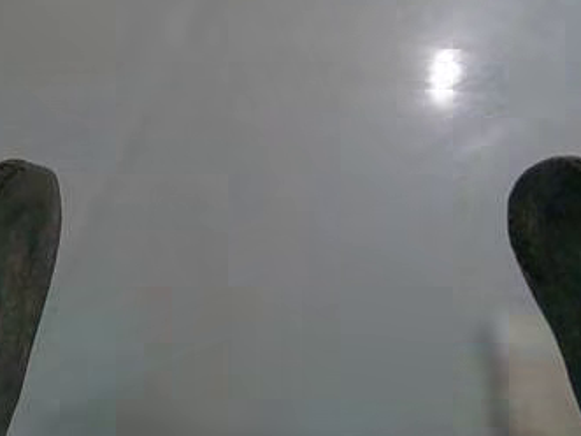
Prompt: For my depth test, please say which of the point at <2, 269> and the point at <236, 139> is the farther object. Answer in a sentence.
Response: Between the point at <236, 139> and the point at <2, 269>, the one that lies farther from the camera is the point at <236, 139>.

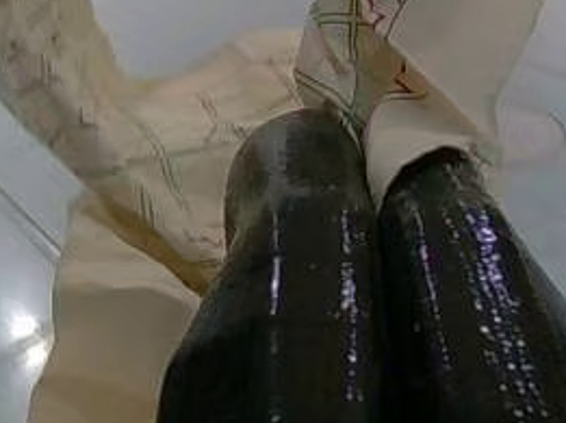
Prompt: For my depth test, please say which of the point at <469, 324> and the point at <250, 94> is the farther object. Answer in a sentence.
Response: Between the point at <250, 94> and the point at <469, 324>, the one that lies farther from the camera is the point at <250, 94>.

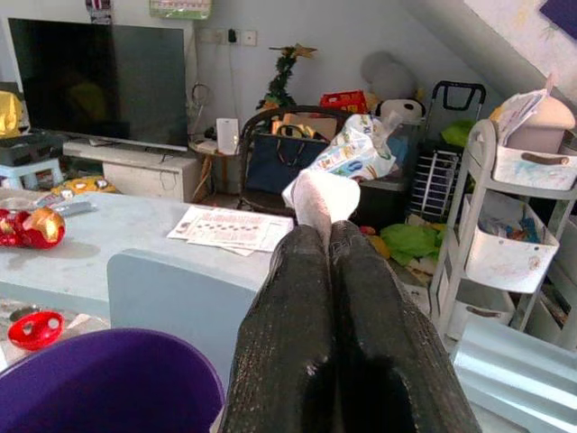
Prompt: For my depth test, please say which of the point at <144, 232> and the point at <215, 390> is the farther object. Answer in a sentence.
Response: Between the point at <215, 390> and the point at <144, 232>, the one that lies farther from the camera is the point at <144, 232>.

